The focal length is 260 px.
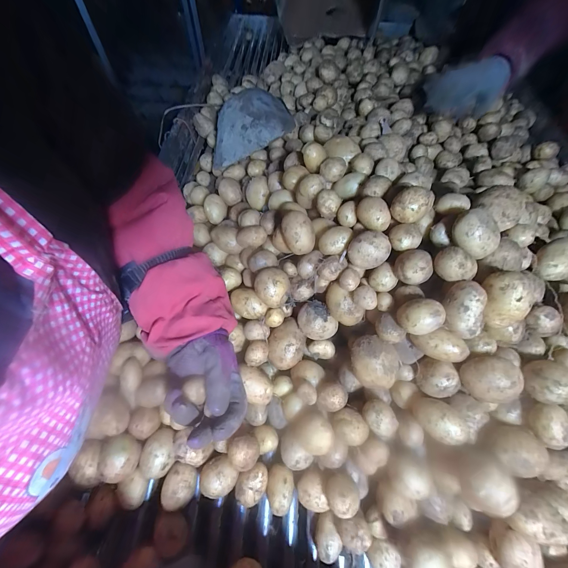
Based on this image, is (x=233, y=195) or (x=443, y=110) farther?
(x=443, y=110)

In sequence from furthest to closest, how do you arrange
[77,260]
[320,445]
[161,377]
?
[161,377] > [320,445] > [77,260]

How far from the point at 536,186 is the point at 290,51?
0.96m

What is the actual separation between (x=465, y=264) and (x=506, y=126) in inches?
25.55

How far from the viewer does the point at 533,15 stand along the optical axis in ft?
1.81

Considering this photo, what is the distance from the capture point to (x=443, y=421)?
26.9cm

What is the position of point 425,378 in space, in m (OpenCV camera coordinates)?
(0.162, 0.107, 0.301)

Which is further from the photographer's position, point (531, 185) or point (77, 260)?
point (531, 185)

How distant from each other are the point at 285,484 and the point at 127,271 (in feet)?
1.06

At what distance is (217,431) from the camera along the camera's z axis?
0.847 ft

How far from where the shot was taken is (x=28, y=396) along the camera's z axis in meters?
0.13

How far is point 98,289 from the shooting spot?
20.6 cm

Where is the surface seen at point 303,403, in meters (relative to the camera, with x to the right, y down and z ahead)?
(0.025, 0.153, 0.340)

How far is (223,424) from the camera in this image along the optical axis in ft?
0.86

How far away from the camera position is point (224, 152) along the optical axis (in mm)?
576

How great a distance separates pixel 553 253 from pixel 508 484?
0.24m

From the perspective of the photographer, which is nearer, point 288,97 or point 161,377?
point 161,377

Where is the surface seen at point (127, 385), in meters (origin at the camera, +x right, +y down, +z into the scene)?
(-0.208, 0.136, 0.352)

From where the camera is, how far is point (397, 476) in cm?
28.3

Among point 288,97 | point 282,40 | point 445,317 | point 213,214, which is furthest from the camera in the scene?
point 282,40

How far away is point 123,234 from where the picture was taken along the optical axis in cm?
29.4

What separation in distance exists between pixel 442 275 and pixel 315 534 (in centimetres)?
33.2

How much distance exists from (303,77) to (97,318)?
2.573 ft
